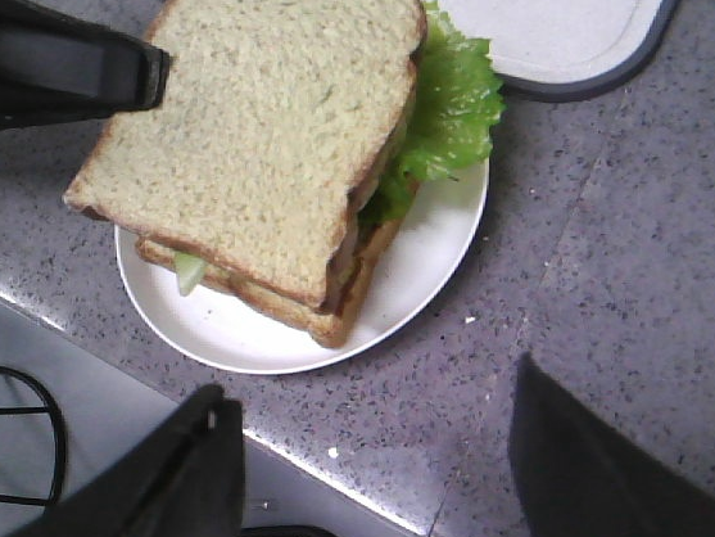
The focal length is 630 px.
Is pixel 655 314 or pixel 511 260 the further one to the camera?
pixel 511 260

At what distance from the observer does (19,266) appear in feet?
1.14

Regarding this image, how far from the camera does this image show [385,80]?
241 mm

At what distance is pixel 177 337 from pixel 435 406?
0.12 metres

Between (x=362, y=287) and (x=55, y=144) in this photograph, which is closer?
(x=362, y=287)

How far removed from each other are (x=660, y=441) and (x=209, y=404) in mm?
192

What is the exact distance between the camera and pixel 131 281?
0.991ft

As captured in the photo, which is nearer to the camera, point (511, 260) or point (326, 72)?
point (326, 72)

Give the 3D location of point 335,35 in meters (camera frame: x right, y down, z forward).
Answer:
(-0.009, -0.091, 0.246)

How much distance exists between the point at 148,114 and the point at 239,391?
0.407ft

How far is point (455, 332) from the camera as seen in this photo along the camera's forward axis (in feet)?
0.88

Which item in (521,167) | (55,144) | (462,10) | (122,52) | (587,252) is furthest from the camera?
(55,144)

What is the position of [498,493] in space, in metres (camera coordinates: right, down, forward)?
(0.053, 0.085, 0.241)

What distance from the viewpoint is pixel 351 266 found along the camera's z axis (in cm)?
26.5

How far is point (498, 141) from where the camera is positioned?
297 millimetres

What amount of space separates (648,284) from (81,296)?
0.883ft

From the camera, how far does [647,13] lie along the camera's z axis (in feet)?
0.96

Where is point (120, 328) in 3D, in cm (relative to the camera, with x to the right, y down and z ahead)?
(-11.7, 2.9, 31.5)

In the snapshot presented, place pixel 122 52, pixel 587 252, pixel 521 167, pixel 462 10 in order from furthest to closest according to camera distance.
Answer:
pixel 462 10
pixel 521 167
pixel 587 252
pixel 122 52

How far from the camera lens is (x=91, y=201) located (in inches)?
9.99

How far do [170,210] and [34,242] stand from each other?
149 mm

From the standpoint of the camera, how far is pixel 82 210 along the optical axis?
0.26 m

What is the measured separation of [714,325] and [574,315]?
5.0 centimetres
